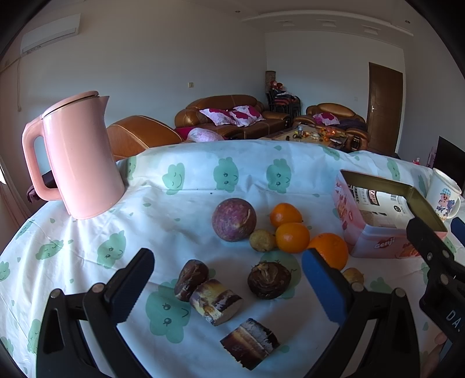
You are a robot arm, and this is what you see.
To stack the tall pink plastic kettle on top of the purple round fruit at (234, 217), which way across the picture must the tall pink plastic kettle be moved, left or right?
right
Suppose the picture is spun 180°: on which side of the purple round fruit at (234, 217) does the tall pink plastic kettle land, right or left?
right
